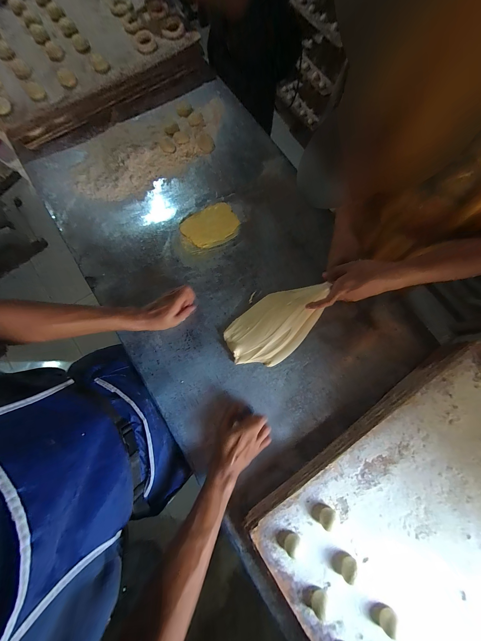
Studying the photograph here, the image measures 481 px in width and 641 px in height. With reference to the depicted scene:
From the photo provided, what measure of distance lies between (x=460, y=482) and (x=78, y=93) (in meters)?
1.34

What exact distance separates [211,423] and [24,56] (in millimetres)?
1170

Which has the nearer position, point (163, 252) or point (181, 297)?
point (181, 297)

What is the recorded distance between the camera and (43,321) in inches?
14.40

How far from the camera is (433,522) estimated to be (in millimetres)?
388

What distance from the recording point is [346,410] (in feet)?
1.54

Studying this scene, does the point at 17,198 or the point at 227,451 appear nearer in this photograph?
the point at 227,451

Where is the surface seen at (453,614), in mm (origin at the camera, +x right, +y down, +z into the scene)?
(357, 493, 359)

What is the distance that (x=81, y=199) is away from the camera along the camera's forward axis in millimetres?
591

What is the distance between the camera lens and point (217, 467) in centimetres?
40.4

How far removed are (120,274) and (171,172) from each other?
0.33 meters

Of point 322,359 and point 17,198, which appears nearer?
point 322,359

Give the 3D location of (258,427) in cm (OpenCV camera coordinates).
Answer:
(3.5, 21.3, 42.7)

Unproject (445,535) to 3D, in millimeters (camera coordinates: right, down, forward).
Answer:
(368, 386, 384)

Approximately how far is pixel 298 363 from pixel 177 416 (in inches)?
11.68

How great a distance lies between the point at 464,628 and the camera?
357 millimetres

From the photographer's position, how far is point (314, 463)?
0.44 m

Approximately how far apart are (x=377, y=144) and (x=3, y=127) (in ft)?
3.29

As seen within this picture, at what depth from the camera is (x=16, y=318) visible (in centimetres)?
34.1

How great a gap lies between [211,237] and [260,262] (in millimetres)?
139

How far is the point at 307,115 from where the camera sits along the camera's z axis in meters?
1.53

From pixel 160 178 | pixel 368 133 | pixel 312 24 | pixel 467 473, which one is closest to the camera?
pixel 467 473

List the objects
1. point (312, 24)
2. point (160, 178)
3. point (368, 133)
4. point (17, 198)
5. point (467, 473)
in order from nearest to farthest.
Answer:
point (467, 473)
point (368, 133)
point (160, 178)
point (312, 24)
point (17, 198)
